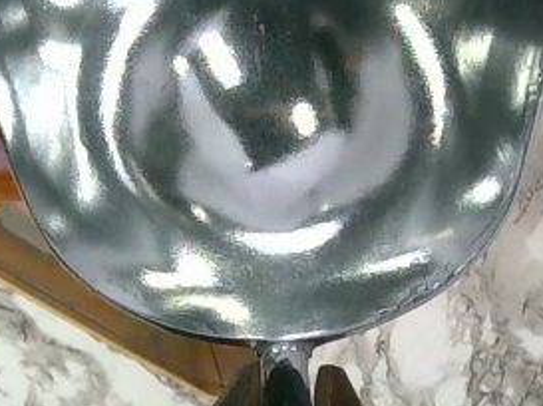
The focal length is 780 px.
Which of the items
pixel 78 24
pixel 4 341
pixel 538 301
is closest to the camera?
pixel 78 24

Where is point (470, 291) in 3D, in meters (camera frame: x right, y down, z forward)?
(0.115, 0.051, 0.442)

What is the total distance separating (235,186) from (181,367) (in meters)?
0.262

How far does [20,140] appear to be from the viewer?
0.104m

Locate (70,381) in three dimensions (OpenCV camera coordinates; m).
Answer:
(-0.103, 0.092, 0.402)

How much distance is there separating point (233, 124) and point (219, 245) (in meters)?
0.017

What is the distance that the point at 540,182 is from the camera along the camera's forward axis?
16.31 inches

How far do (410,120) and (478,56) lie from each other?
0.038ft

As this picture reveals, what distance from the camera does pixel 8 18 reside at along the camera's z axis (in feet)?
0.322

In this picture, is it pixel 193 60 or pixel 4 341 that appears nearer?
pixel 193 60

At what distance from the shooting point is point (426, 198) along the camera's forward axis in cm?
10.7

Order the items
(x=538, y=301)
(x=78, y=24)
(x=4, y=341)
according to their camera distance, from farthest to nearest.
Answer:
(x=538, y=301) → (x=4, y=341) → (x=78, y=24)

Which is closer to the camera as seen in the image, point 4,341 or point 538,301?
point 4,341

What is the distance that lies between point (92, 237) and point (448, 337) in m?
0.381

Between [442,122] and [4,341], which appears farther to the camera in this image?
[4,341]

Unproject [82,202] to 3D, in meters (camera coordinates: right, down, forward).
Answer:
(-0.025, 0.000, 0.106)

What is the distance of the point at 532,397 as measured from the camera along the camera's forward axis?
1.667ft

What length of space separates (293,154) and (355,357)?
1.173 ft

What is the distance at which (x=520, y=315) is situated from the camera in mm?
464

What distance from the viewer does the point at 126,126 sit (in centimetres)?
10.3

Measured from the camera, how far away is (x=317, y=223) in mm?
107

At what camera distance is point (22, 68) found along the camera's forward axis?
101 mm
